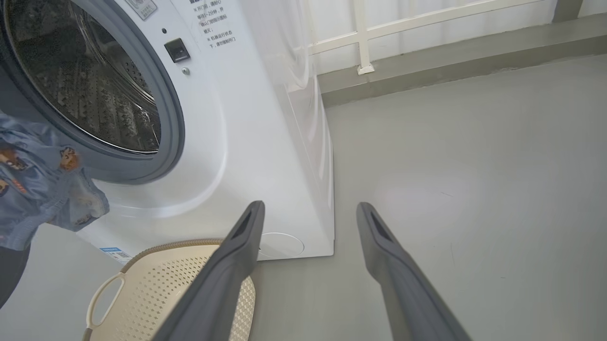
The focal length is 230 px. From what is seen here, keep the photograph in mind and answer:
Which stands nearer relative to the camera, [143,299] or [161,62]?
[161,62]

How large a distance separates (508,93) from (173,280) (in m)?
1.11

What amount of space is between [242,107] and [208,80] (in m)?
0.05

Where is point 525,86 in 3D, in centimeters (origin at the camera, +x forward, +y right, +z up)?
(73.9, 72.7, 28.5)

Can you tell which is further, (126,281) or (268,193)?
(126,281)

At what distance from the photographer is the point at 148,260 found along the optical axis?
478 mm

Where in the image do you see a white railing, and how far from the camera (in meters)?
(360, 33), 0.915 meters

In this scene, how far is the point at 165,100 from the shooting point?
282 millimetres

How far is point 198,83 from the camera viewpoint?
0.874 ft

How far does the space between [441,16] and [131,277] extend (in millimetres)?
1272

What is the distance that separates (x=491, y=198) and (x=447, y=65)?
608 mm

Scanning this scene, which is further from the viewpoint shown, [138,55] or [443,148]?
[443,148]

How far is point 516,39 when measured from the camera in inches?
33.75

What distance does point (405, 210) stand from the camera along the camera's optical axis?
522 mm

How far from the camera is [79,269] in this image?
0.68 meters

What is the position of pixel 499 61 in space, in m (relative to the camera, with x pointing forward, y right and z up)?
(0.823, 0.708, 0.407)

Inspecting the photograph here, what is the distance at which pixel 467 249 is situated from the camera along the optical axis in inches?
16.45

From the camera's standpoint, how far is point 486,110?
70.3cm
